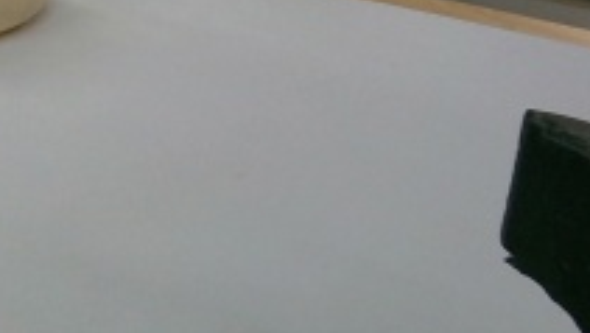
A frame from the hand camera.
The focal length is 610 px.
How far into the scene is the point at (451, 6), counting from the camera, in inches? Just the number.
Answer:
19.4
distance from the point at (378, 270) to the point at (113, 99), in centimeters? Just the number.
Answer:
13.6
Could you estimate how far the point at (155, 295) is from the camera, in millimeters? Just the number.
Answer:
186
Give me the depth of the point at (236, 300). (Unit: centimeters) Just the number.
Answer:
19.1
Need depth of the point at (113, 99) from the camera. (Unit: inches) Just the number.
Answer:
10.5
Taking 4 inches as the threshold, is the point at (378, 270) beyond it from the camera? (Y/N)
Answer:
Y.
